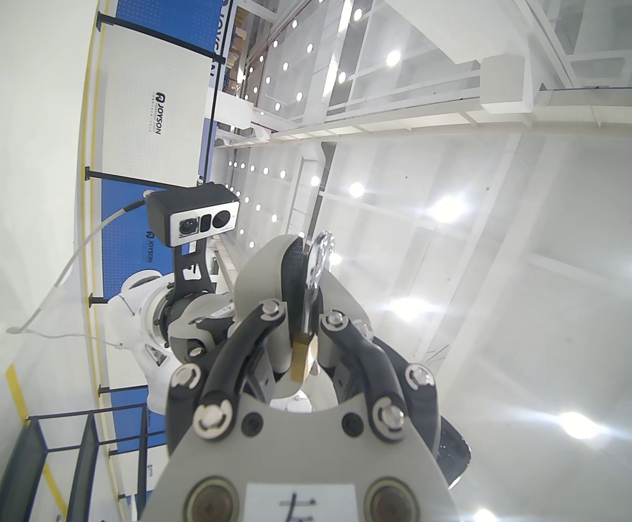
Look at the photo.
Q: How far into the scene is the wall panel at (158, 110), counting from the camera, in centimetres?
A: 232
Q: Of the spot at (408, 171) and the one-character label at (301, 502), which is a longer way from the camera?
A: spot at (408, 171)
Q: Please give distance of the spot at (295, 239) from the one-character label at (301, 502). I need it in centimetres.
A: 10
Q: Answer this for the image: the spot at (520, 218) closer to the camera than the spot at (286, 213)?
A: Yes
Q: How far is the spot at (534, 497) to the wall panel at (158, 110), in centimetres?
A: 676
